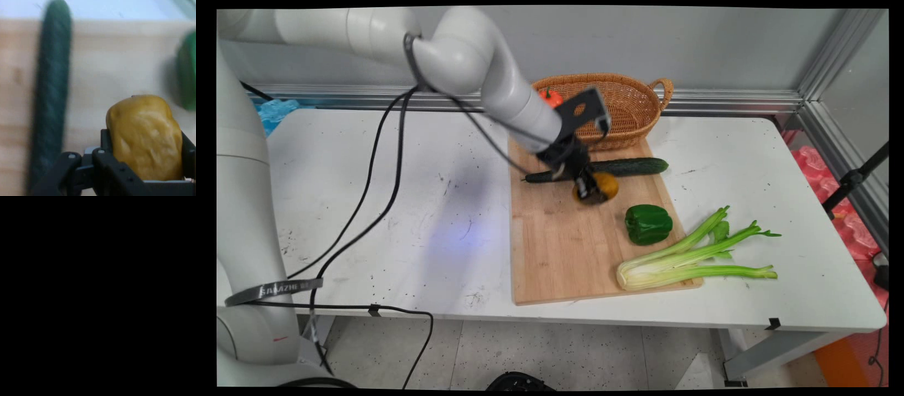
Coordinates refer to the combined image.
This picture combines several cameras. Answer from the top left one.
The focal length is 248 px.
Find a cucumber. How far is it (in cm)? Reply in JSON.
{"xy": [51, 97], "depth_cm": 26.3}
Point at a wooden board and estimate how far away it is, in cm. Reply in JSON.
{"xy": [108, 60], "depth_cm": 30.1}
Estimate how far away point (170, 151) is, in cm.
14.6
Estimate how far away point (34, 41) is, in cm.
31.2
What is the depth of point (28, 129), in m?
0.280
